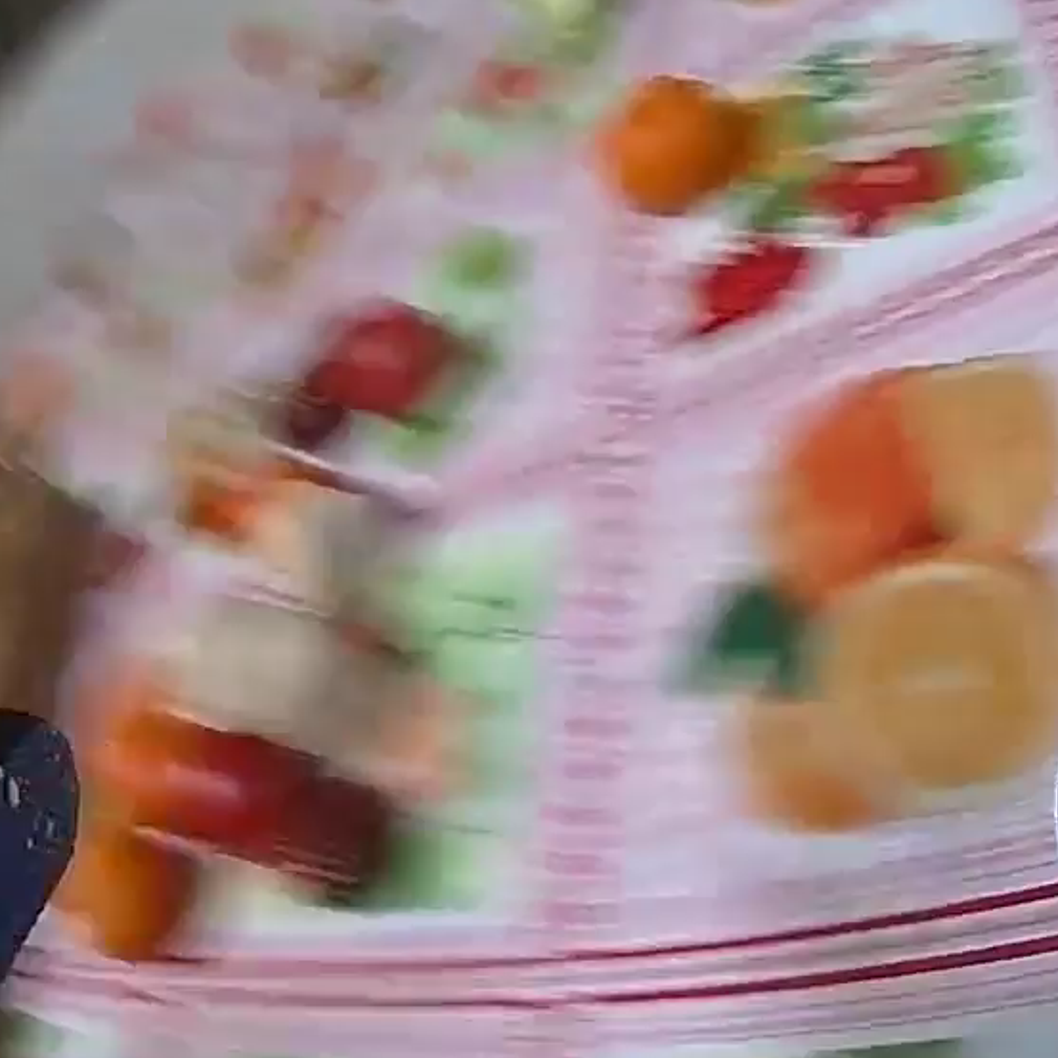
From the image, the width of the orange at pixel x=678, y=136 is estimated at 3.8 centimeters.
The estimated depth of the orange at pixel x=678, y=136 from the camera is 29.7 centimeters.
